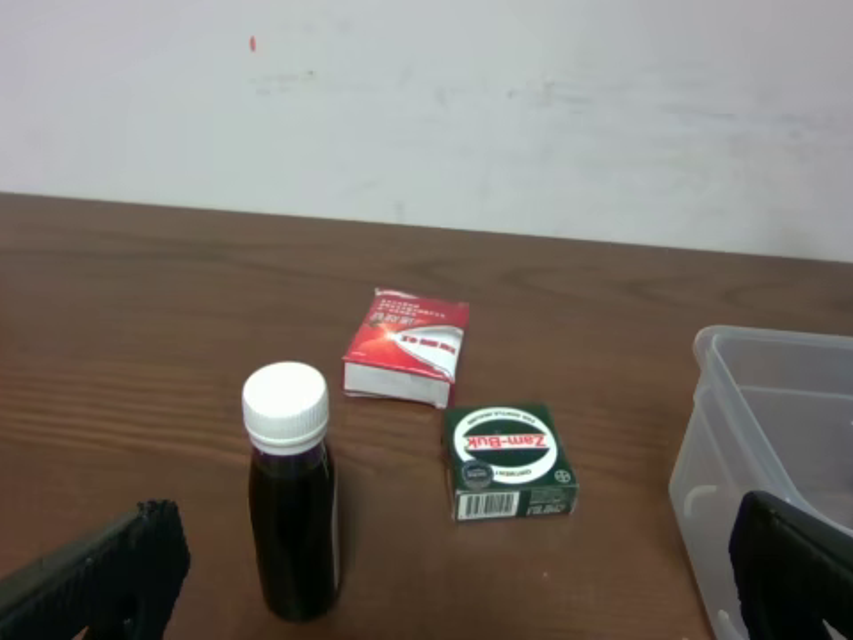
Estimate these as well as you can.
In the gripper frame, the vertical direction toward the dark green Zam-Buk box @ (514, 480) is down.
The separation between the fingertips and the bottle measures 5 inches.
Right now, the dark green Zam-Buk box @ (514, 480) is 8 inches from the gripper tips.
